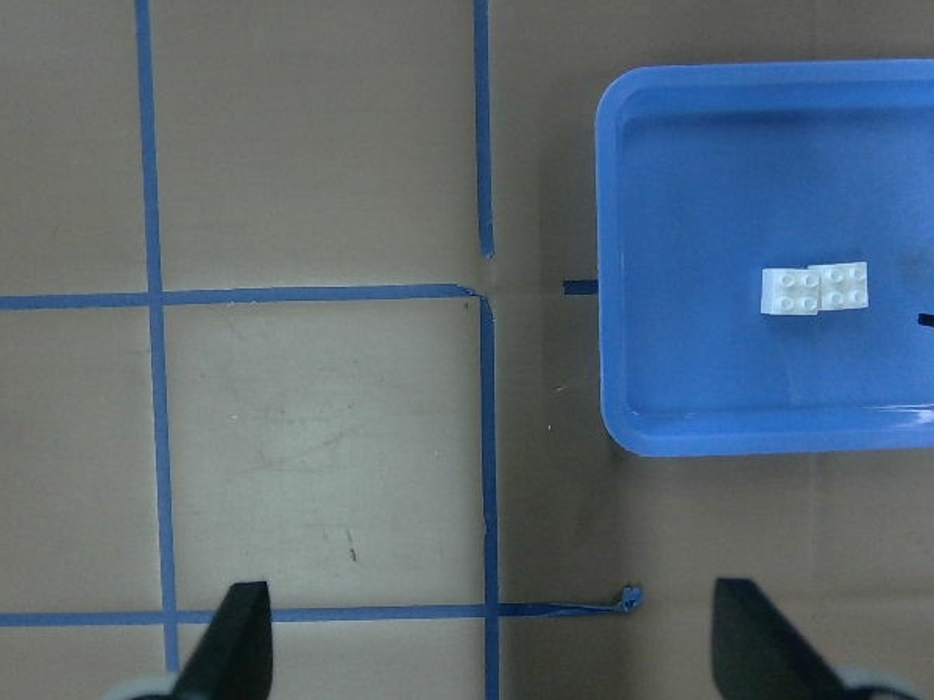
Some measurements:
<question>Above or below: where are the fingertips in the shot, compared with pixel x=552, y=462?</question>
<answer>below</answer>
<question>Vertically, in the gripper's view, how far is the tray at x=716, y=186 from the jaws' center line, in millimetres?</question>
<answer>up by 118</answer>
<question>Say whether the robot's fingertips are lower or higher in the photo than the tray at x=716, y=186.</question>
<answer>lower</answer>
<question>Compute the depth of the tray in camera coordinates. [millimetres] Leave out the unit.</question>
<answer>520</answer>
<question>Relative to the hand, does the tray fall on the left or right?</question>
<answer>right</answer>
